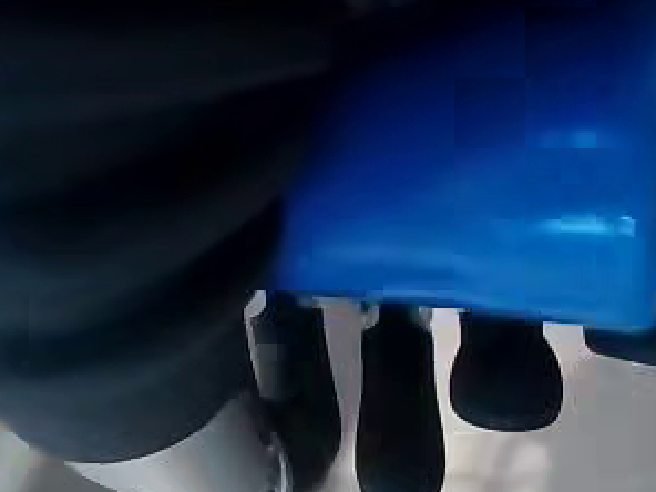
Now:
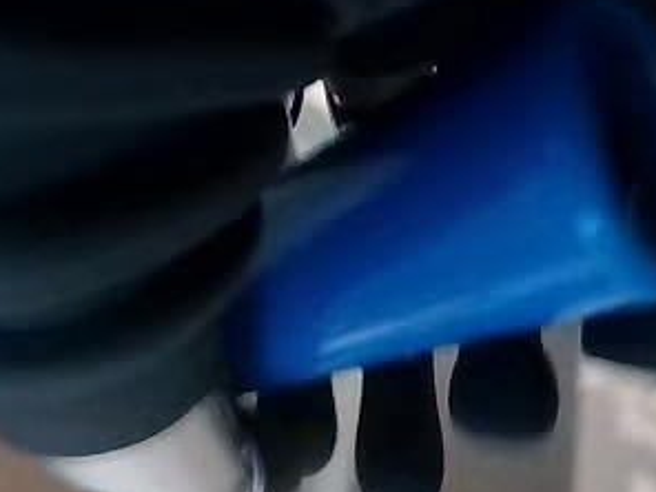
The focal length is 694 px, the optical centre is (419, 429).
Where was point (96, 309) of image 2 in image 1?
on the gripper
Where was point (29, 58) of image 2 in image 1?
on the gripper
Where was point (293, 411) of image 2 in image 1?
on the gripper
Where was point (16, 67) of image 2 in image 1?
on the gripper
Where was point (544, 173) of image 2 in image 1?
moved
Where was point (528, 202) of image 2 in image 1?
moved
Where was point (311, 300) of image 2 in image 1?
on the gripper
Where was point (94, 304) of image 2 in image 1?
on the gripper
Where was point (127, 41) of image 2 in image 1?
on the gripper
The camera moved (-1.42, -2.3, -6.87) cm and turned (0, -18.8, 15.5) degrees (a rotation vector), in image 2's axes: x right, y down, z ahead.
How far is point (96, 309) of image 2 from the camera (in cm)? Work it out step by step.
Match in image 1: it moves with the camera, so can't triangulate
Depth by eye ≈ 6.7 cm
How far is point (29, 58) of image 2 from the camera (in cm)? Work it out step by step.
Match in image 1: it moves with the camera, so can't triangulate
Depth by eye ≈ 4.5 cm
